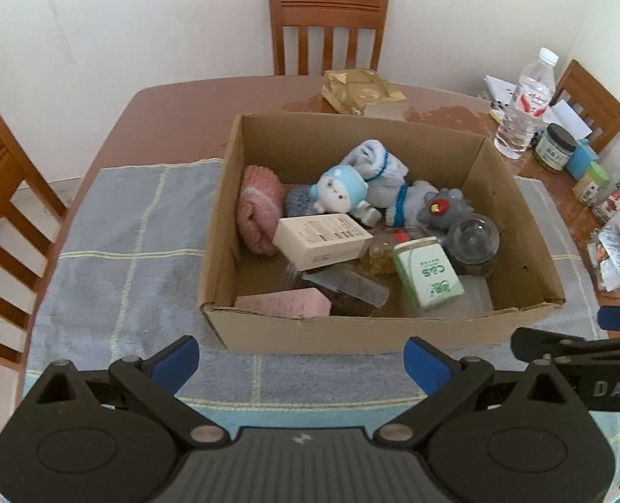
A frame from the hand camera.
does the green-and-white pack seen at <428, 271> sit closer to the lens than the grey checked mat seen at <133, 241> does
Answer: yes
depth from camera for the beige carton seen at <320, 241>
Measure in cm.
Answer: 24.2 centimetres
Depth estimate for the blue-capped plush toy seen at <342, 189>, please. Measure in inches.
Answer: 11.2 inches
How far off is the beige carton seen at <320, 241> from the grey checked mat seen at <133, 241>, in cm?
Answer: 22.6 centimetres
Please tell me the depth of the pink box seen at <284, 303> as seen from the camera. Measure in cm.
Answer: 24.9 centimetres
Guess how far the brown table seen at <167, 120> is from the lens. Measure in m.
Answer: 0.465 metres
